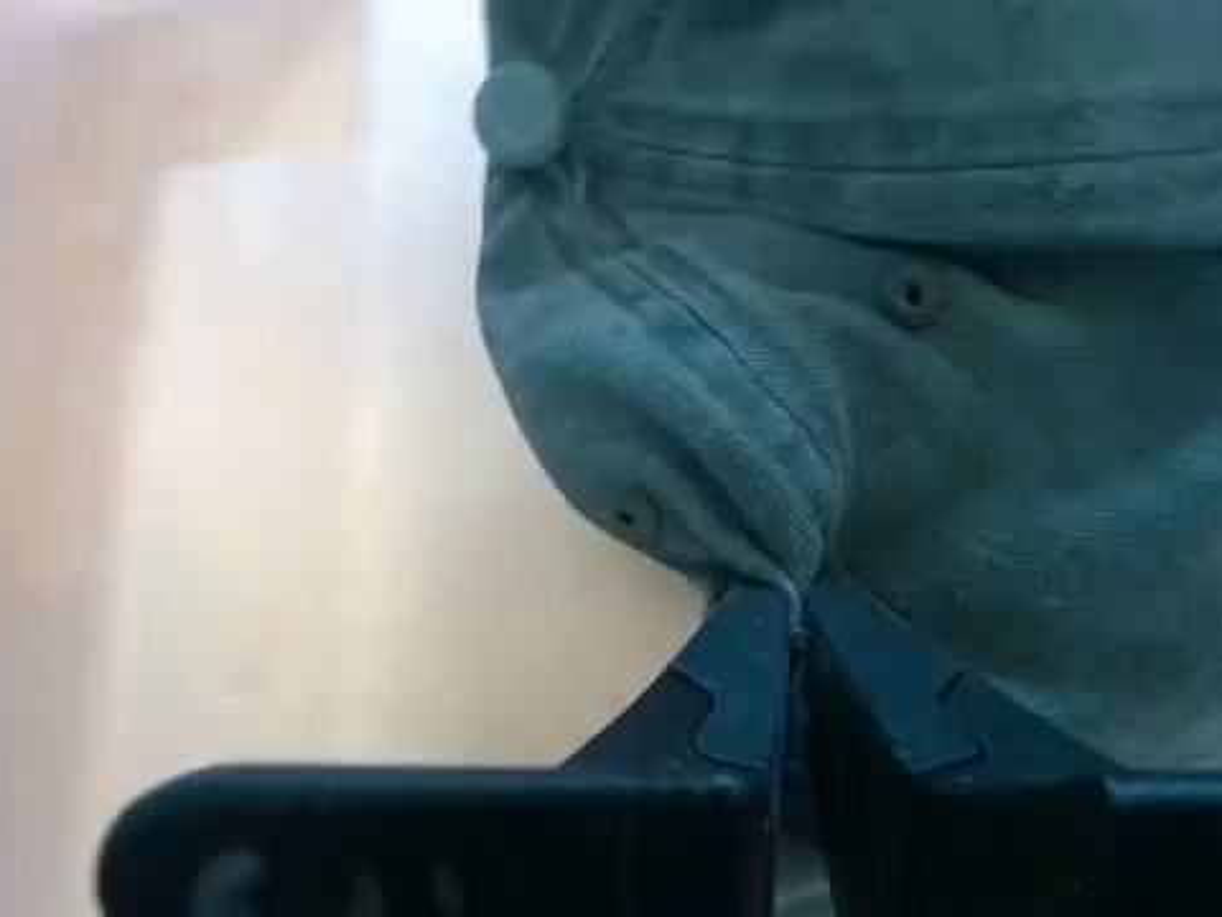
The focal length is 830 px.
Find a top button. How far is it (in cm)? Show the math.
Location: (523, 115)
Edge pixels: (521, 62), (521, 166)
Size in pixels = 166 - 62 = 104 px
Physical size ≈ 1.6 cm
Depth = focal length * physical size / size in pixels = 830 * 1.6 / 104 = 12.8 cm
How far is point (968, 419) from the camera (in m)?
0.113
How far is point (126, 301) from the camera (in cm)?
17.4
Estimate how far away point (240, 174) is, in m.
0.181
